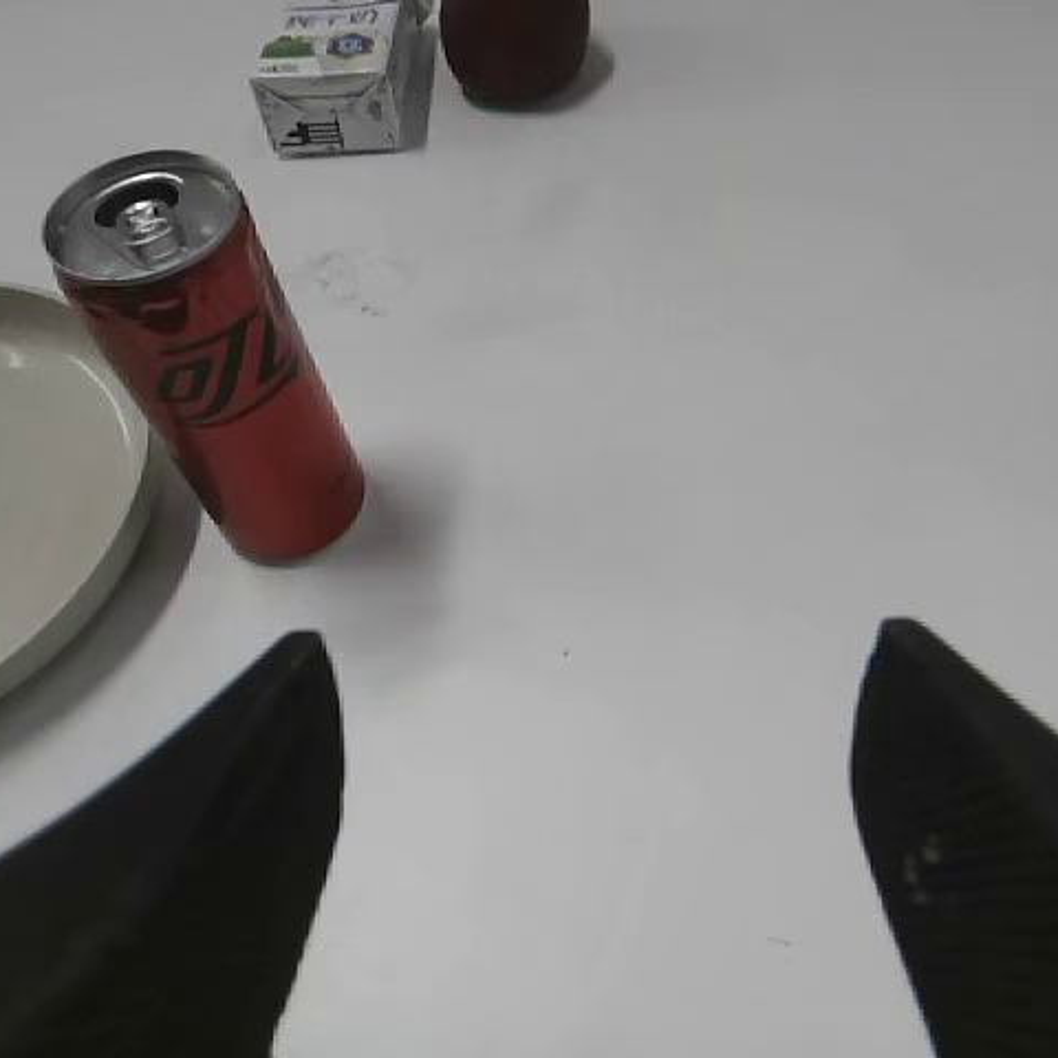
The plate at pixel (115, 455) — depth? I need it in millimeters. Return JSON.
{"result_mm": 414}
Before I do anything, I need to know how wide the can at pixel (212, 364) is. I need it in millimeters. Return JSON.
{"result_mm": 52}
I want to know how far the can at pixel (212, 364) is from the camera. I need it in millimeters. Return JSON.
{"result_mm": 312}
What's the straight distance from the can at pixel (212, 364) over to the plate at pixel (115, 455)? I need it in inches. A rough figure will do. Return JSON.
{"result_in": 5}
